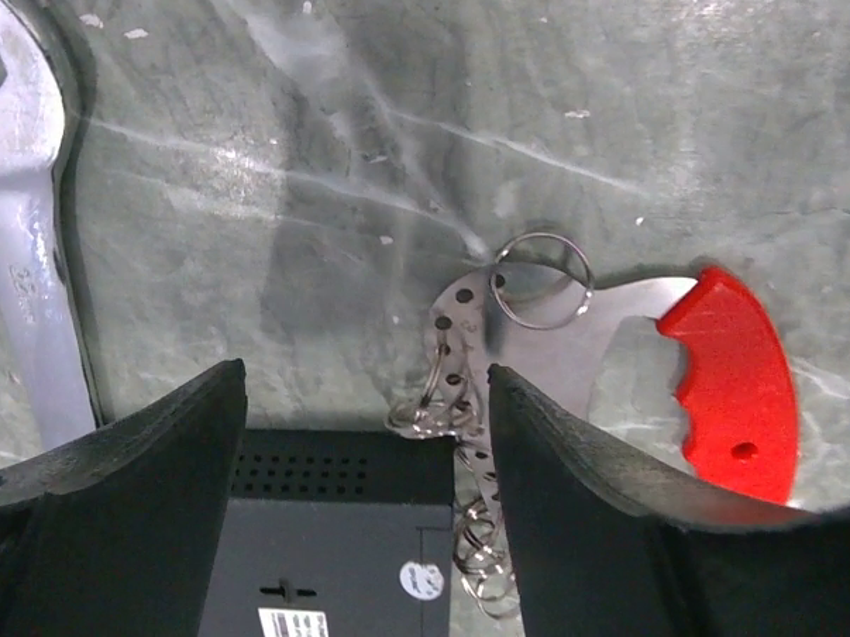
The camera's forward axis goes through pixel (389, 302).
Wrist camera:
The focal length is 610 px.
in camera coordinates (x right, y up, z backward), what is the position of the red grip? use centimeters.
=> (8.9, -2.4, -15.7)
